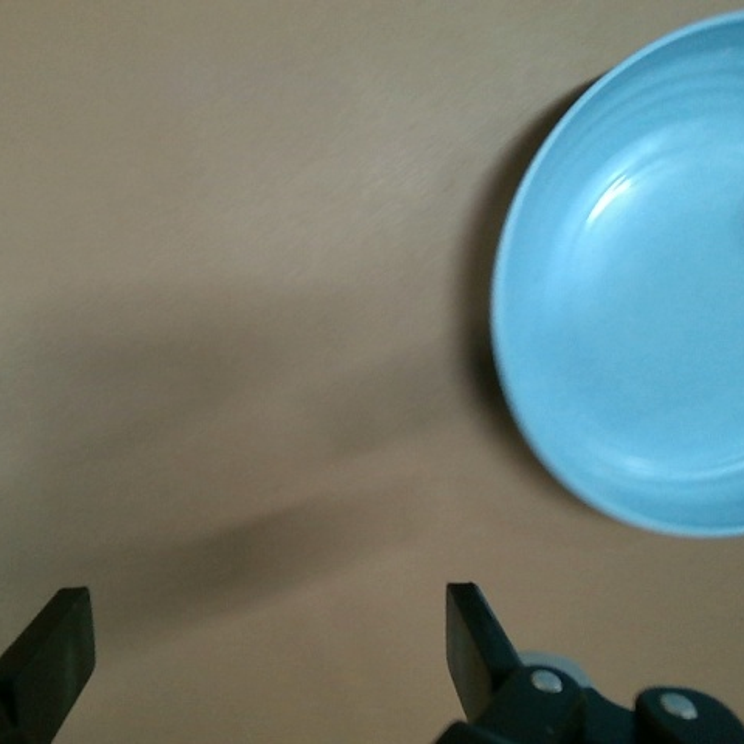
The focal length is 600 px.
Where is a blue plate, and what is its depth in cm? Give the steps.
Location: (650, 313)
Edges: (647, 47), (647, 527)
Apparent size = 527 - 47 = 480 px
Physical size: about 18.0 cm
Depth = focal length * physical size / apparent size = 600 * 18.0 / 480 = 22.5 cm
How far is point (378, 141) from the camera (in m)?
0.234
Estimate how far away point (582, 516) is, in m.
0.265
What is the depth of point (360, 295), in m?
0.243
